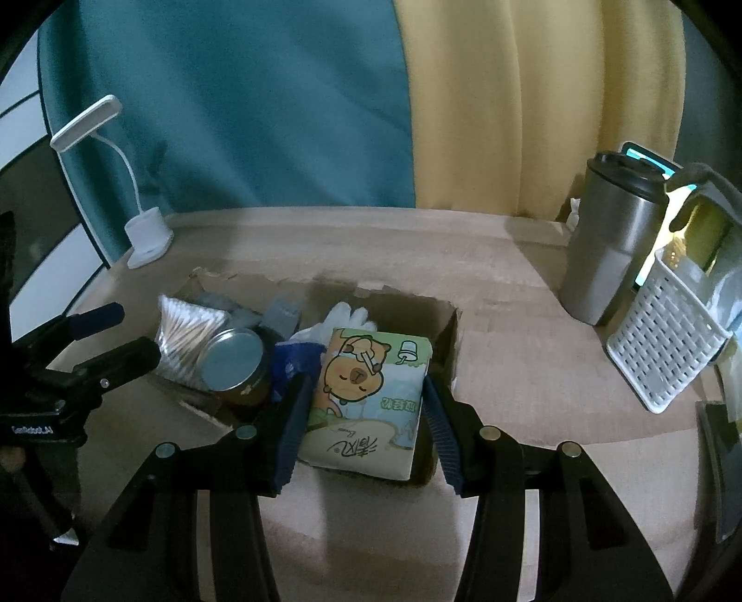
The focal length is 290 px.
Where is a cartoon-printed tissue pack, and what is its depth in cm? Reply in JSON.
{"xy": [364, 417], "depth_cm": 10.5}
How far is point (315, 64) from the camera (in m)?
0.276
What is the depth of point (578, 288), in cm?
22.6
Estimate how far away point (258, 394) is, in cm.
17.7
